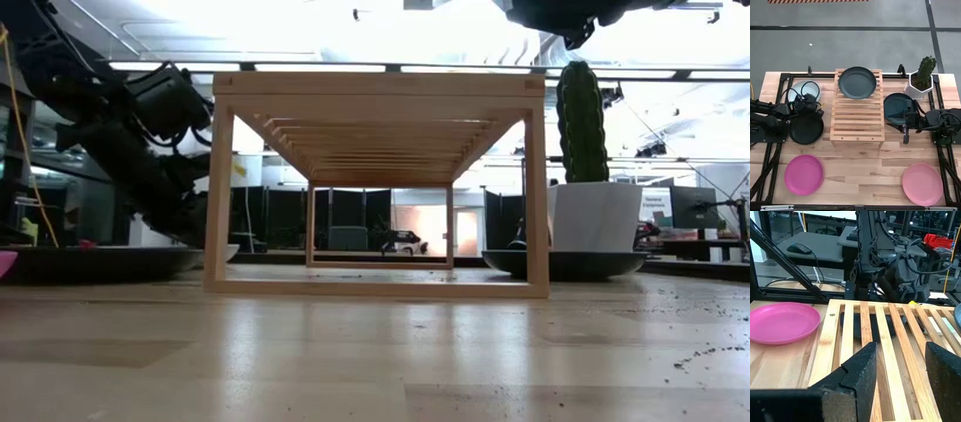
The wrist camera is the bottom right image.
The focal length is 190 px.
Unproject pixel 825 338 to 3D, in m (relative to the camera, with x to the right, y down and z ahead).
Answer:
(-0.040, 0.030, 0.268)

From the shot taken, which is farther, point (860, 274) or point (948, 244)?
point (948, 244)

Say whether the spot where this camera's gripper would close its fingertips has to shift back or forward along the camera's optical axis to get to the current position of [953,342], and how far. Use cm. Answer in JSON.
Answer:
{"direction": "forward", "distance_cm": 16.7}

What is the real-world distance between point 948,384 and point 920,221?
3676 mm

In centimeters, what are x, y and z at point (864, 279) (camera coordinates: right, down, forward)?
(3.2, -12.0, 62.8)

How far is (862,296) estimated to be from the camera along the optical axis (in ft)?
2.15

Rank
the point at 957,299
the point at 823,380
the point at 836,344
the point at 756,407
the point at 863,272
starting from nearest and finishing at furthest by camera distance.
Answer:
the point at 756,407 < the point at 823,380 < the point at 836,344 < the point at 863,272 < the point at 957,299

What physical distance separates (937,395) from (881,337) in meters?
0.19

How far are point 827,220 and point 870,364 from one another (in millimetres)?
3257

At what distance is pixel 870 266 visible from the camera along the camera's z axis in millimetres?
580

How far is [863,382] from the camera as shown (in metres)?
0.07

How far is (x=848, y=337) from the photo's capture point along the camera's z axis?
27.2 cm

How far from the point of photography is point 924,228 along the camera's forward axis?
3108mm

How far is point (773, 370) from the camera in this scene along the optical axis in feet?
1.42

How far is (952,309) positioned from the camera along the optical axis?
0.36m

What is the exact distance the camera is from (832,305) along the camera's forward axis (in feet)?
1.13

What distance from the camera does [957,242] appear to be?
1983 mm

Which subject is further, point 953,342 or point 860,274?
point 860,274

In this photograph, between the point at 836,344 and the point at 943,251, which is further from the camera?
the point at 943,251

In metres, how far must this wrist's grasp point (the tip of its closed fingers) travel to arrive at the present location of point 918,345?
0.17

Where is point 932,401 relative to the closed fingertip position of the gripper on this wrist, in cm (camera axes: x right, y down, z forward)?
(5.3, 7.2, 8.5)

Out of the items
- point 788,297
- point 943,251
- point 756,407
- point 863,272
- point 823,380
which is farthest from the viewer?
point 943,251

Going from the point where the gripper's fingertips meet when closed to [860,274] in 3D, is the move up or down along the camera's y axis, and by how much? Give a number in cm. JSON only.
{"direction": "up", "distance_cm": 15.1}

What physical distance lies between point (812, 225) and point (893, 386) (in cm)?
329.2

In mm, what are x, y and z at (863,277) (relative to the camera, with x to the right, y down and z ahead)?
(28, -126, 617)

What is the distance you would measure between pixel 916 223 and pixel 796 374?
11.388ft

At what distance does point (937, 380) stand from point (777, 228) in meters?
3.81
